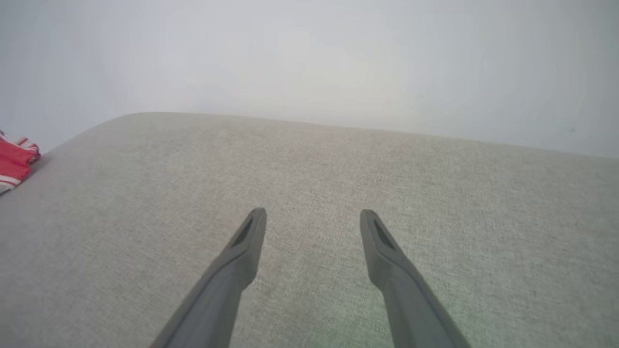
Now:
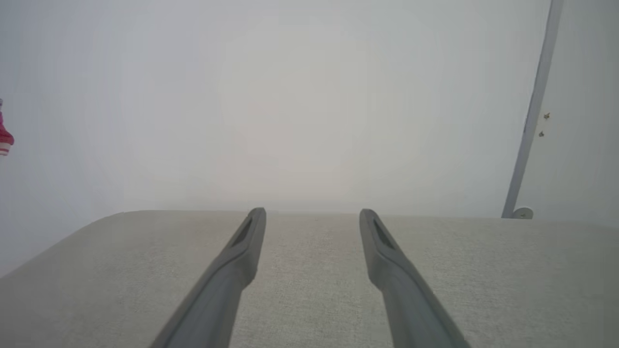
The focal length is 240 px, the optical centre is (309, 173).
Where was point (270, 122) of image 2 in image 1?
out of view
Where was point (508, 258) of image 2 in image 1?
out of view
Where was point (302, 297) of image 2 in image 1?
[350, 242]
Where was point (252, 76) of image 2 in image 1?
out of view
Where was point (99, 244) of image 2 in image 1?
[101, 143]
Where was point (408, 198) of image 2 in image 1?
[499, 120]
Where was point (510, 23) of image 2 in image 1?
out of view
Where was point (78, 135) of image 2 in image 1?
[82, 19]
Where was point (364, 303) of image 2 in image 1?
[461, 269]
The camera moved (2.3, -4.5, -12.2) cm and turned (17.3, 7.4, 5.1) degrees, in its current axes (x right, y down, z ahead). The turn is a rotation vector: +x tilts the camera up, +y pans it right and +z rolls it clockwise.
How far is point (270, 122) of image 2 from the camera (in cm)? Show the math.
Match in image 1: out of view, so can't triangulate
Depth by eye ≈ 55.5 cm
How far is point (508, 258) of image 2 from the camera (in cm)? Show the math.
Match in image 1: out of view, so can't triangulate
Depth by eye ≈ 29.5 cm
